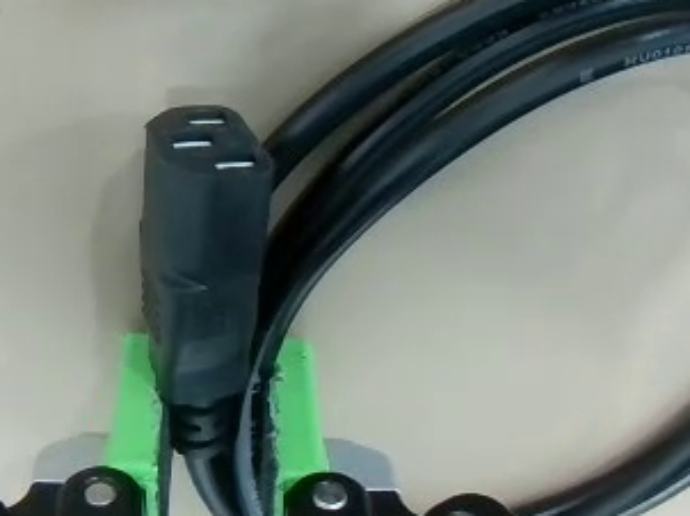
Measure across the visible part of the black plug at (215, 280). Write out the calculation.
True span: about 1.7 cm
Edge pixels: (142, 276), (258, 283)
Apparent span = sqrt((258 - 142)^2 + (283 - 276)^2) = 116 px
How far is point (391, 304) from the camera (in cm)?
15.5
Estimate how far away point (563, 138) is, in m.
0.15
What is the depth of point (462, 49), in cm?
13.5
